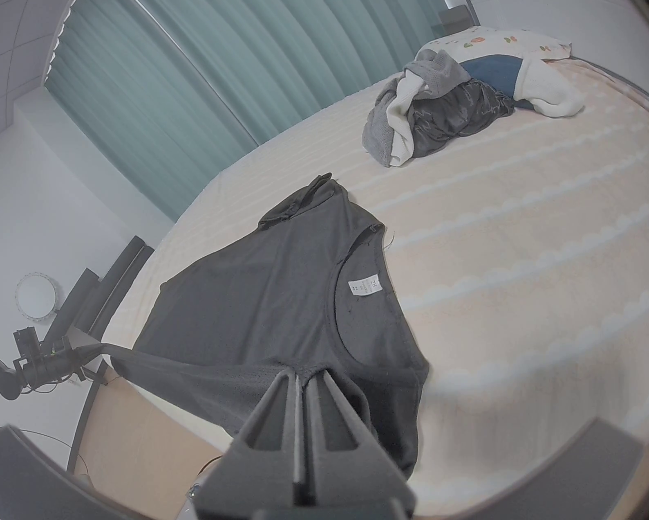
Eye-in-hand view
- the surface at (430,102) or the surface at (472,355) nearer to camera
A) the surface at (472,355)
B) the surface at (430,102)
- A
- The surface at (254,84) is how far from the camera?
A) 178.6cm
B) 119.7cm
- B
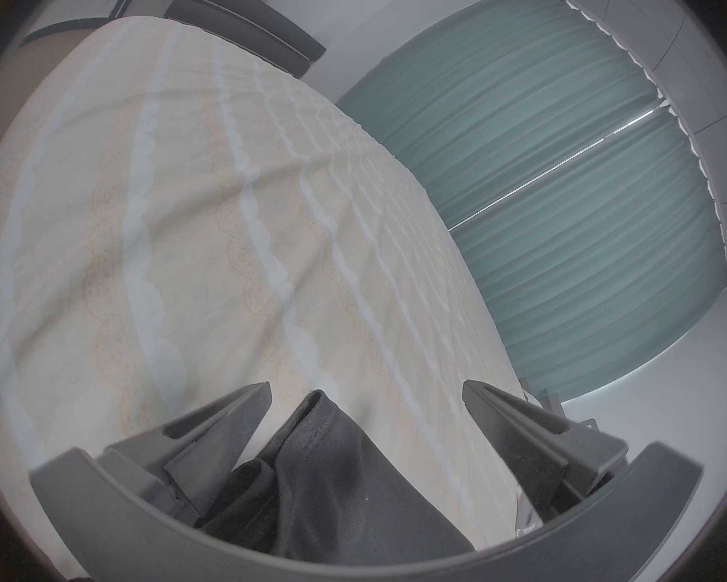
- the surface at (326,201) or the surface at (449,267) nearer to camera
A) the surface at (326,201)
B) the surface at (449,267)
- A
- The surface at (373,336) is how far from the camera?
A) 29.6cm
B) 18.3cm
C) 11.3cm
- B
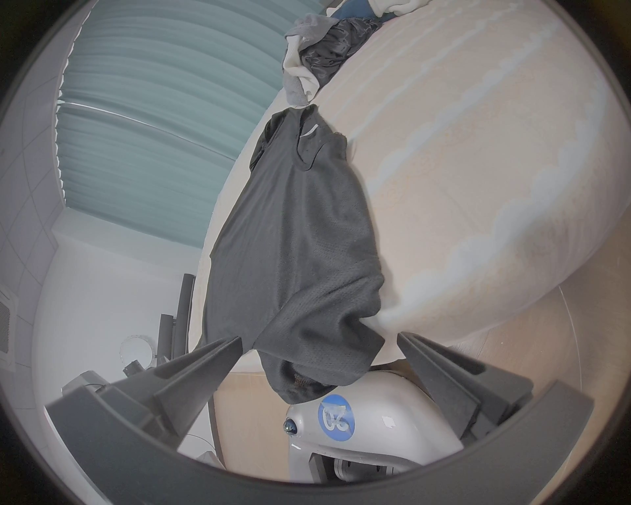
- the surface at (192,260) or the surface at (305,395) nearer to camera
A) the surface at (305,395)
B) the surface at (192,260)
- A
- The surface at (371,396) is how far from the camera?
A) 47.6cm
B) 22.9cm
- B
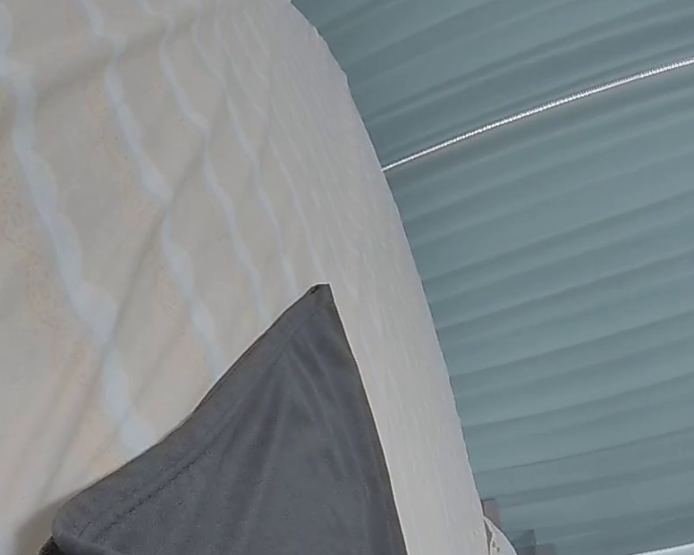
- The surface at (533,251) is how far from the camera?
A) 167.2cm
B) 106.3cm
- A
